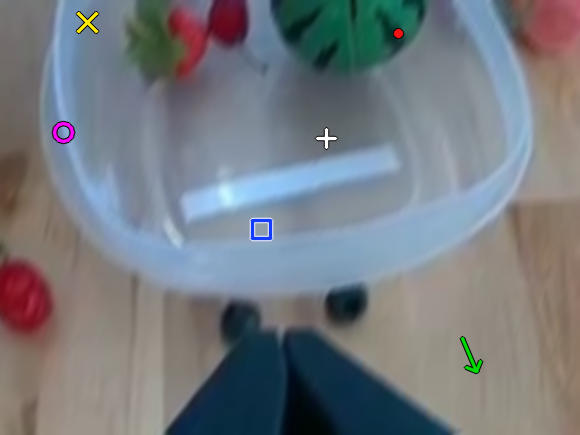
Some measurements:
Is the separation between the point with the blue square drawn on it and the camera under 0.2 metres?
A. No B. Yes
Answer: A. No
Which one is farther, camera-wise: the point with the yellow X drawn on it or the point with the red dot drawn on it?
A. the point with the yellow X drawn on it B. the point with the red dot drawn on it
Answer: A. the point with the yellow X drawn on it
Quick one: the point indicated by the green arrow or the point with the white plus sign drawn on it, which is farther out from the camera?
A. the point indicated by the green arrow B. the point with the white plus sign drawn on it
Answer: B. the point with the white plus sign drawn on it
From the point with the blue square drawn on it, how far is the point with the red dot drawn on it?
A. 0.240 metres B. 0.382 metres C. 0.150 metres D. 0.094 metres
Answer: D. 0.094 metres
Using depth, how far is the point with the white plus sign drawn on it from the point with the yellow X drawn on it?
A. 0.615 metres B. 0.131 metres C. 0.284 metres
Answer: B. 0.131 metres
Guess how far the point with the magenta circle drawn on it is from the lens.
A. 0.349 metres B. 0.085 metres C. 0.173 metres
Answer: A. 0.349 metres
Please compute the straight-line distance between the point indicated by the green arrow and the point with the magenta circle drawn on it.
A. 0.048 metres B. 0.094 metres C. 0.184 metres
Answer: C. 0.184 metres
